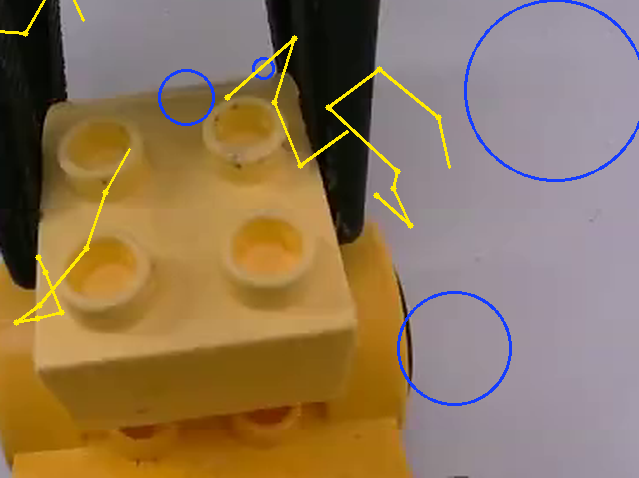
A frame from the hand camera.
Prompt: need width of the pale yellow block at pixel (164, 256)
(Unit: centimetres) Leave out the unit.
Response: 3.2

